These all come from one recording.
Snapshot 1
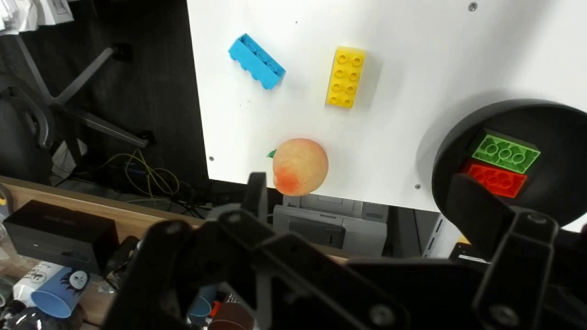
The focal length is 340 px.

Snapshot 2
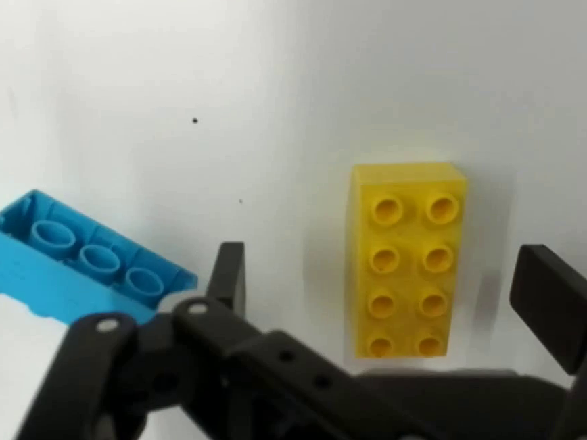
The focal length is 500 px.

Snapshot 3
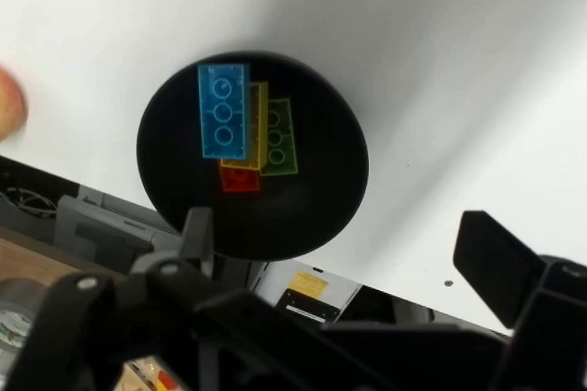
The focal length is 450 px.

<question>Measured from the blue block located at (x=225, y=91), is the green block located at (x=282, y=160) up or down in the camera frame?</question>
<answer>down</answer>
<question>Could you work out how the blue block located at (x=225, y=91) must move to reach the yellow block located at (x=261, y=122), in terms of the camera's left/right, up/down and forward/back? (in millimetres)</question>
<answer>right: 23 / down: 10 / forward: 49</answer>
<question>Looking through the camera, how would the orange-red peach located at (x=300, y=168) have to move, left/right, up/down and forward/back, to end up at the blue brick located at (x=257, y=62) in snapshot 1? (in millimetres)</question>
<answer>left: 48 / up: 119 / back: 24</answer>
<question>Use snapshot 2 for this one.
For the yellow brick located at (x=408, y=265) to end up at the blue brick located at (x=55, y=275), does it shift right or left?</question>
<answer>left</answer>
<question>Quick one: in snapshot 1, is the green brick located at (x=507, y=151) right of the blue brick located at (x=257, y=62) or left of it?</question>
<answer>right</answer>
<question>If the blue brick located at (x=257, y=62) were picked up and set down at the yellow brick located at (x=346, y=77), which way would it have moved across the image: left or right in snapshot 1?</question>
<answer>right</answer>
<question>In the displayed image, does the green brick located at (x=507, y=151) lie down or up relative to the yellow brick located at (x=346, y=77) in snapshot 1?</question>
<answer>down</answer>
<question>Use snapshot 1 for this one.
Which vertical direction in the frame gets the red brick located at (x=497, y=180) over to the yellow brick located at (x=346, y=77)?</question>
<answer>up</answer>
